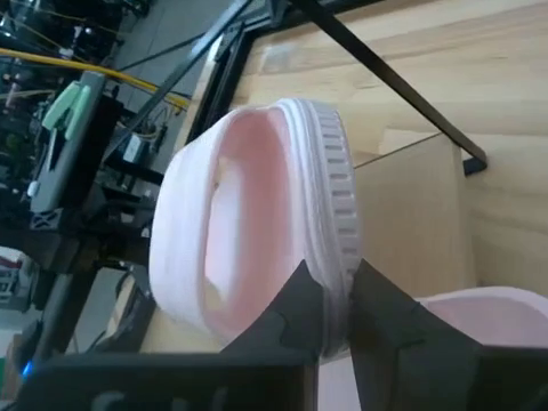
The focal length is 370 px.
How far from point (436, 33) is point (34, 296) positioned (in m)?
1.051

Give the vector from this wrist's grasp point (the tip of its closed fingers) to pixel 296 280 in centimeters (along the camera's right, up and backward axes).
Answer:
(-1.2, 0.1, 2.0)

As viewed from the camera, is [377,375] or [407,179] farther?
[407,179]

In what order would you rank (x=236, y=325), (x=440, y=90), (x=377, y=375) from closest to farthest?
(x=377, y=375), (x=236, y=325), (x=440, y=90)

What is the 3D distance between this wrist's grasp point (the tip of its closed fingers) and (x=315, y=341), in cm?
4.7

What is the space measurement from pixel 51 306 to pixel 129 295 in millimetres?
396

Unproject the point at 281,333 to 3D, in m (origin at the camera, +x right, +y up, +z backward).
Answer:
(0.001, -0.022, -0.063)

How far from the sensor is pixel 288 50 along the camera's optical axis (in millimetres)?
491

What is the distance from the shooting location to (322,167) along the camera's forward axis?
99 millimetres

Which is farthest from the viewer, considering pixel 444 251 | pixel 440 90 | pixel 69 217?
pixel 69 217

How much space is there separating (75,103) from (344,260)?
2.918ft

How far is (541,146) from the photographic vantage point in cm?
20.7

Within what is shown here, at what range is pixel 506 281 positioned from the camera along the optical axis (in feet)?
0.665

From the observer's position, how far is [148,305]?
1.938 ft

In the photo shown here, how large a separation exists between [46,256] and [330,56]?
43.9 cm

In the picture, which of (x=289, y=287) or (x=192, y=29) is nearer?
(x=289, y=287)

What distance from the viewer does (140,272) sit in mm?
614

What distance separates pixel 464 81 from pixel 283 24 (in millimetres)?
311

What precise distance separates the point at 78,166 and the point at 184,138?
0.264 m

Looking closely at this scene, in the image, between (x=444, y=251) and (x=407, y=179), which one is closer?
(x=444, y=251)

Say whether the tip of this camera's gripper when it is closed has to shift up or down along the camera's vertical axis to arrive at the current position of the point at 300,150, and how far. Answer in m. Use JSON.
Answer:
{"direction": "up", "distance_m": 0.035}

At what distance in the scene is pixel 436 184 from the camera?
20.6cm

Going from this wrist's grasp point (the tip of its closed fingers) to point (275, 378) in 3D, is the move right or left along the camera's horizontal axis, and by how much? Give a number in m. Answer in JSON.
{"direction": "left", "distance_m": 0.018}

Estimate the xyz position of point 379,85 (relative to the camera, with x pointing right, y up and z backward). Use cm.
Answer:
(9.7, 11.0, -33.4)

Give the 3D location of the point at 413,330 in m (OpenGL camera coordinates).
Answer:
(0.025, -0.022, -0.063)

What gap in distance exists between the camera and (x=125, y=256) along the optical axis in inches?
22.51

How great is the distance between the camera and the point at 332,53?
40.8 centimetres
